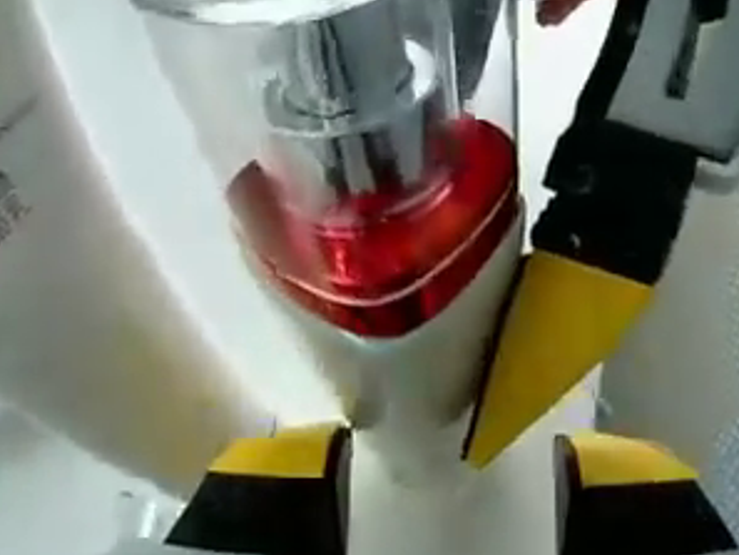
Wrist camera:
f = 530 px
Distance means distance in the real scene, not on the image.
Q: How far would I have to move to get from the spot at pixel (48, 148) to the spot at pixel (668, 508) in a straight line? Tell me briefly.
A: It's about 11.8 centimeters.
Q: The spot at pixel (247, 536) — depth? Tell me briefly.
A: The depth is 7.0 centimeters.
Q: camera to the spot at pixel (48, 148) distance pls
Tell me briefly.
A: The depth is 7.4 centimeters.
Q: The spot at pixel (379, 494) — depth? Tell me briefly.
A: Approximately 16.9 centimeters.
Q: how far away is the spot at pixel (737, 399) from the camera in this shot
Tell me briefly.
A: Its depth is about 15.0 centimeters.
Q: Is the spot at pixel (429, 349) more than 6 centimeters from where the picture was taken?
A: Yes.
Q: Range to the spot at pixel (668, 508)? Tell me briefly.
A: The spot at pixel (668, 508) sits about 7.3 centimeters away.
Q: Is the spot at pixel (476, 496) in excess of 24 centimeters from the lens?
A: No.
